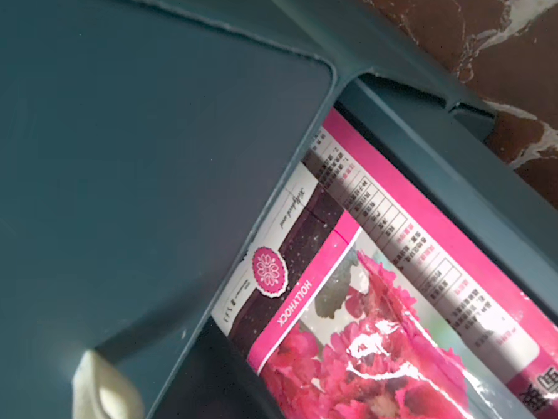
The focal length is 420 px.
1. Point (86, 138) is how far from the camera? Round it. Reply in plain English.
The distance between the camera and point (86, 138) comes out to 7 centimetres.
2. I need the actual distance from point (254, 126) to point (86, 138), not the on-screen one. Round it. Reply in plain English.
The straight-line distance between point (254, 126) and point (86, 138) is 3 centimetres.
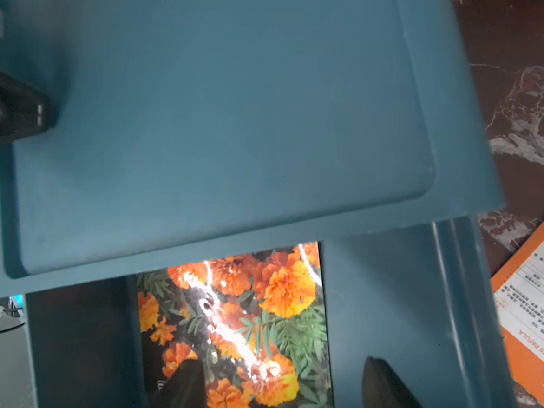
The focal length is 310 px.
3. Point (278, 39) is how far from the camera? Round it. Reply in plain English.
The distance between the camera and point (278, 39) comes out to 10 centimetres.
4. I need the actual distance from point (335, 397) to point (286, 186), not the on-screen one. Round it. Reply in plain English.
The straight-line distance between point (335, 397) and point (286, 186) is 12 centimetres.
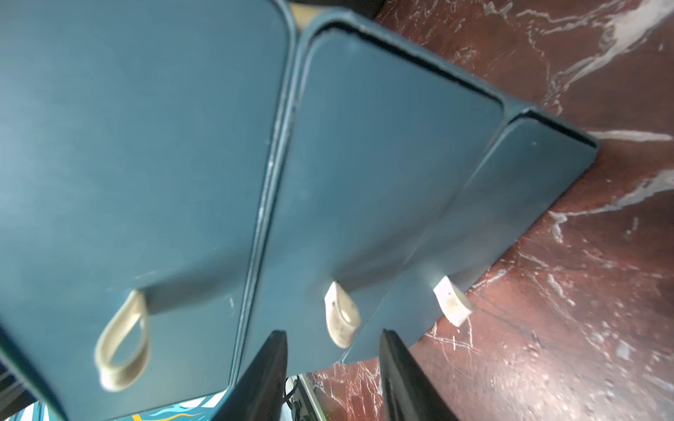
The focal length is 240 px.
5. Point (380, 276) is how far from the camera? Round it. Reply in plain English.
The distance between the camera and point (380, 276) comes out to 12 centimetres.
6. I need the actual distance from point (72, 301) to point (88, 369), not the on-screen one. Round it. Reply in plain English.
The straight-line distance between point (72, 301) and point (88, 369) is 4 centimetres.
